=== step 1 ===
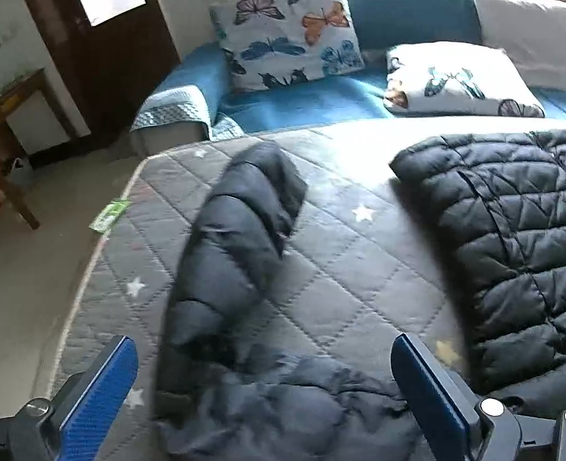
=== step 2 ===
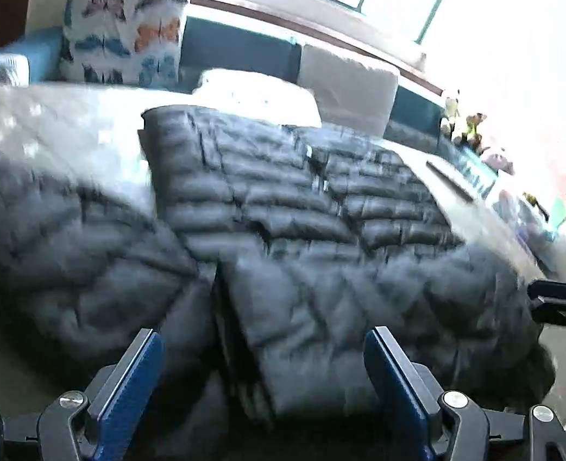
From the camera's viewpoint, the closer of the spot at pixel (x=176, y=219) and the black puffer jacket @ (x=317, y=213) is the spot at pixel (x=176, y=219).
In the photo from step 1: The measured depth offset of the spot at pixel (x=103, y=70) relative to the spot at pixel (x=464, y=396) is 1.70 metres.
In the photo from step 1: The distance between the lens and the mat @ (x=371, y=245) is 0.33 metres.
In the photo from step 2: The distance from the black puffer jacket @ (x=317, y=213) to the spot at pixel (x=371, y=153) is 0.24 metres.
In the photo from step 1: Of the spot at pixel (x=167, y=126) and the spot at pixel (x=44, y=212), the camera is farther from the spot at pixel (x=44, y=212).
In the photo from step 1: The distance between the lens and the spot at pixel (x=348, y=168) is 0.41 metres.
